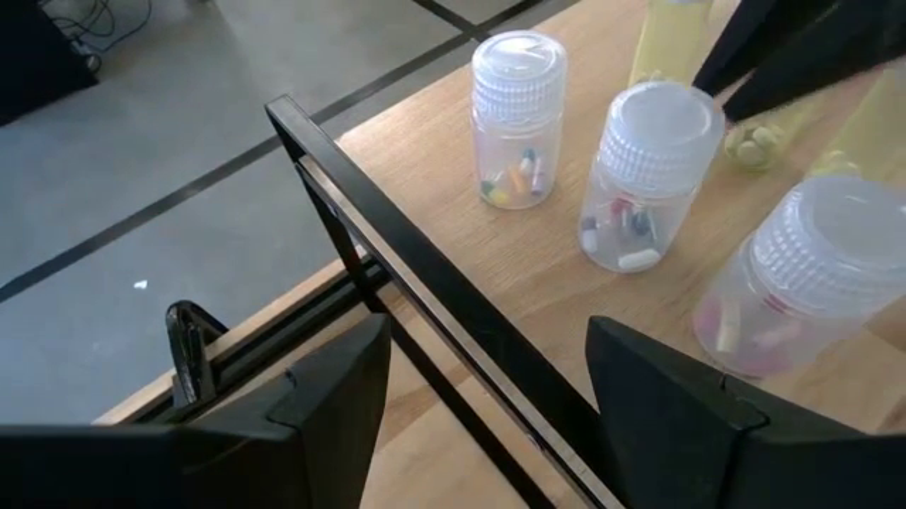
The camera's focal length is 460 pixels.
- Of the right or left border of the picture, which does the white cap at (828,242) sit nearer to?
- Right.
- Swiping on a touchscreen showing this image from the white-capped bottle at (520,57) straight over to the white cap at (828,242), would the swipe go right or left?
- Right.
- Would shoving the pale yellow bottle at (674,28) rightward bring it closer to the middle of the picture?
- No.
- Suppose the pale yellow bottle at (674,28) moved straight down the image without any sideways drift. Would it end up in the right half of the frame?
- Yes.
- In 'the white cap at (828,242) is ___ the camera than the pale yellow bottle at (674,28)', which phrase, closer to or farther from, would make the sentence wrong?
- Farther from.
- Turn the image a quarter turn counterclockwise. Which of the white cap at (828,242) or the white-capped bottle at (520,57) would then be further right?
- The white cap.
